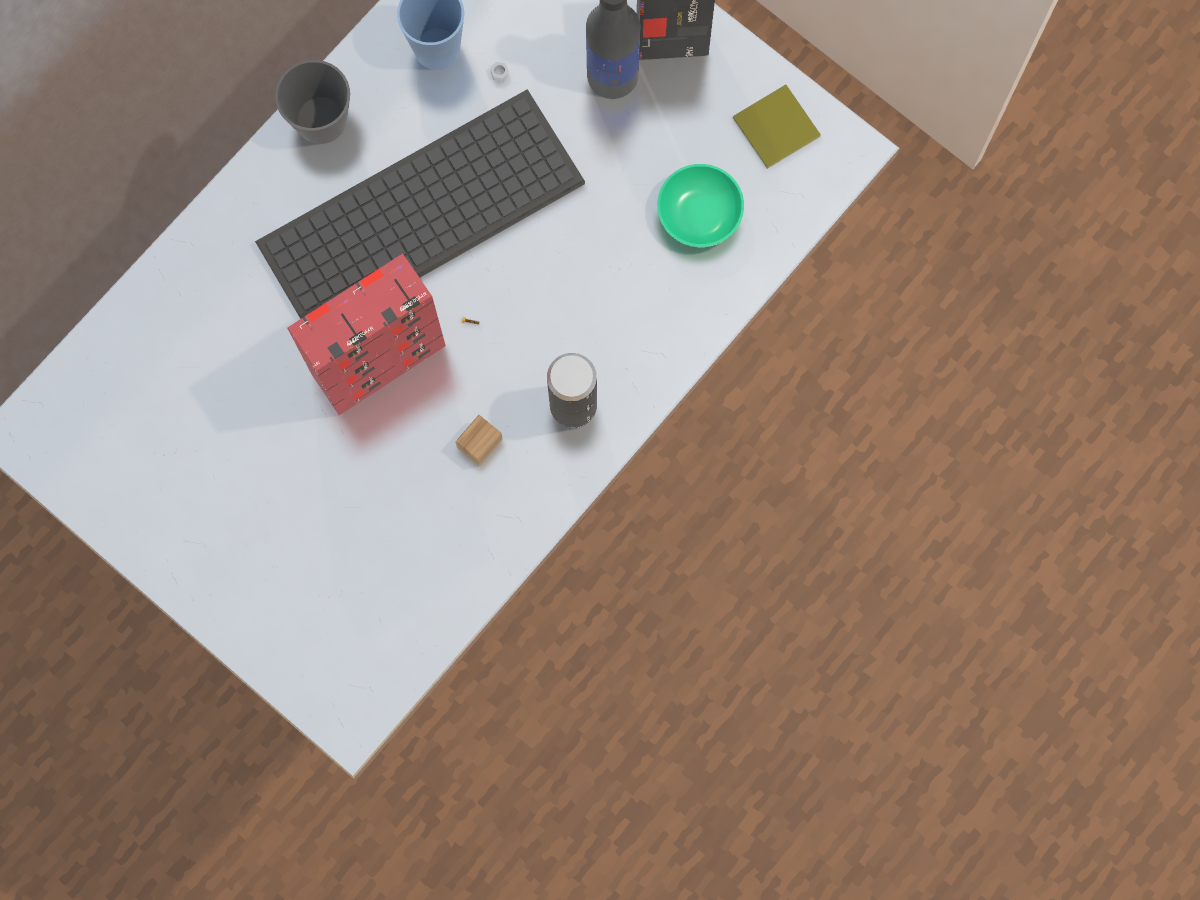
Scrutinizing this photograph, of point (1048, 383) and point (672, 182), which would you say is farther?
point (1048, 383)

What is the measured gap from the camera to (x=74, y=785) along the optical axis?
10.168 feet

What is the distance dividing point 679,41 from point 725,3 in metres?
0.863

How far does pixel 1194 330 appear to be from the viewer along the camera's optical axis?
3.237 m

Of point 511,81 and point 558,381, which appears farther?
point 511,81

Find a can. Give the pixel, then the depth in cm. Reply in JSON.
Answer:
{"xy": [572, 390], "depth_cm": 234.1}

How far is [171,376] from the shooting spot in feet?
8.151

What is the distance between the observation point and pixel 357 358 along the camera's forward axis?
232.8 cm

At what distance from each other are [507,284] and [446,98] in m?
0.235

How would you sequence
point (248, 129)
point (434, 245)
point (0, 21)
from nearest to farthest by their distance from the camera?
point (0, 21)
point (434, 245)
point (248, 129)

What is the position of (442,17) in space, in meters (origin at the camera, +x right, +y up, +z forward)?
(-0.181, 0.498, 2.543)

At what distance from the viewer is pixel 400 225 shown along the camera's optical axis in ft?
8.215

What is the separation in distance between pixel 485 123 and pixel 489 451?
38.4 cm

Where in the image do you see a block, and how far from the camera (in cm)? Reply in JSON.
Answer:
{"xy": [479, 440], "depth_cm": 243.2}

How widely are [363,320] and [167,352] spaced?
315mm

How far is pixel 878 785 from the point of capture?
10.157ft

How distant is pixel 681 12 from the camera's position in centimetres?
243.9

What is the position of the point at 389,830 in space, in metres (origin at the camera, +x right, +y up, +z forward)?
(-0.294, -0.531, 3.085)

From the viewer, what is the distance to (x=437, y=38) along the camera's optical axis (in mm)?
2566
